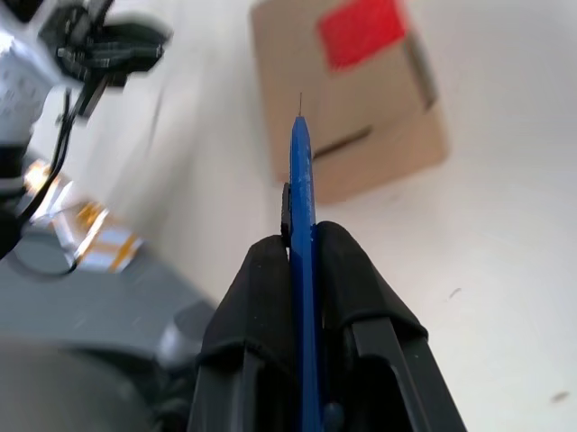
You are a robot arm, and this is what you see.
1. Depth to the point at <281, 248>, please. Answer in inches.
3.2 inches or so.
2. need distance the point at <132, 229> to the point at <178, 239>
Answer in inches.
That's roughly 3.2 inches.
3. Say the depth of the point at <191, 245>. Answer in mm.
It's roughly 326 millimetres from the lens.
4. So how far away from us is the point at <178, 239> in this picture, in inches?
Somewhere near 13.3 inches.
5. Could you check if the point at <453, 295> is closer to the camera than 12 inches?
yes
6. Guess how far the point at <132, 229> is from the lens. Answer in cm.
38.6 centimetres or so.
